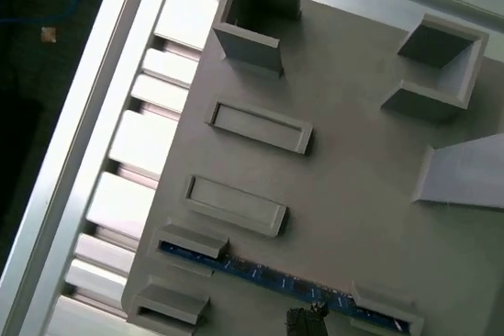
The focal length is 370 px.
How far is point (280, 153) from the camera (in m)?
0.209
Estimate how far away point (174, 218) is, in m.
0.209
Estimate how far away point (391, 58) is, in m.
0.208
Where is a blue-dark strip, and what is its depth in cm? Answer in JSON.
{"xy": [280, 282], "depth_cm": 19.2}
